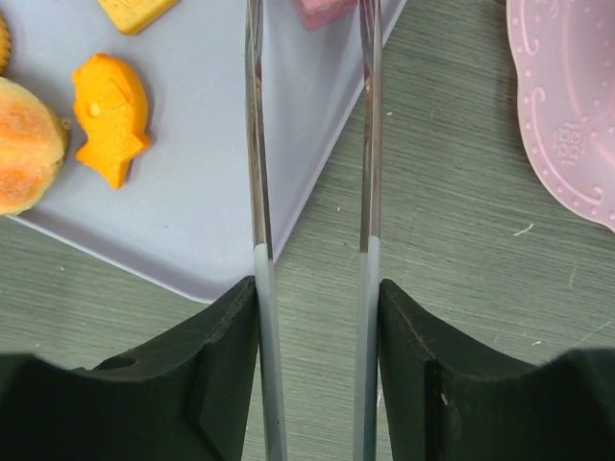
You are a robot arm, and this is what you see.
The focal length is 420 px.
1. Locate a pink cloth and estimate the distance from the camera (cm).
No pink cloth visible.
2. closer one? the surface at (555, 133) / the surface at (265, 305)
surface at (265, 305)
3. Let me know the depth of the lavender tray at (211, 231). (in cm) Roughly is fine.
23
